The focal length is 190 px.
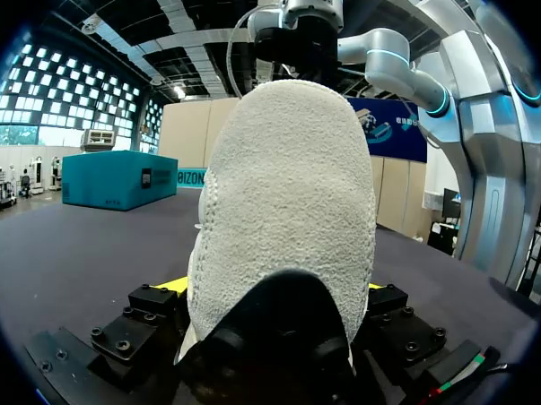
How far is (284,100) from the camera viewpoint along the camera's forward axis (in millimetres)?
58

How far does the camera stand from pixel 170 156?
236.6cm

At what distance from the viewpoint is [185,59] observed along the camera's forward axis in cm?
414.2

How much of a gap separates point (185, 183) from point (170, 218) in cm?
133.3

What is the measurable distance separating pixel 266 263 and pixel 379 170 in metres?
2.614

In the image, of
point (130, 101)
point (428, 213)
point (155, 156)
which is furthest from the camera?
point (130, 101)

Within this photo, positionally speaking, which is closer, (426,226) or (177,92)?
(426,226)

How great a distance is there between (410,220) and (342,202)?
9.794 feet

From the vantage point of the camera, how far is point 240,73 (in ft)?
17.458

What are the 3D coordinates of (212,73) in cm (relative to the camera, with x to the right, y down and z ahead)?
(-179.5, -402.2, 467.3)

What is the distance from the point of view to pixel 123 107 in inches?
176.75

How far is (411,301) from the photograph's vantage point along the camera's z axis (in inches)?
4.87

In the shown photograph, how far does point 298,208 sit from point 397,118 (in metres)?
2.105

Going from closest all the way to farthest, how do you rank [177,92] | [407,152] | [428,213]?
[407,152] < [428,213] < [177,92]

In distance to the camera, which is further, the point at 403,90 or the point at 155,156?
the point at 155,156

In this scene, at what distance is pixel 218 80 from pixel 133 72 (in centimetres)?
333.6

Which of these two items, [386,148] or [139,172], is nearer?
[139,172]

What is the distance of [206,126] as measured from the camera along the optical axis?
2.300m

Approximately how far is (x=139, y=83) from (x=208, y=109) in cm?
572.4

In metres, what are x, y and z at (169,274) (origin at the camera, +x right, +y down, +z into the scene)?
(-0.096, 0.068, 0.153)

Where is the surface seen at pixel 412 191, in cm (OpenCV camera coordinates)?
(203.6, -16.9, 216.9)

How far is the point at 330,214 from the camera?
0.183ft

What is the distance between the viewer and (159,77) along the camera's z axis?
4.507m
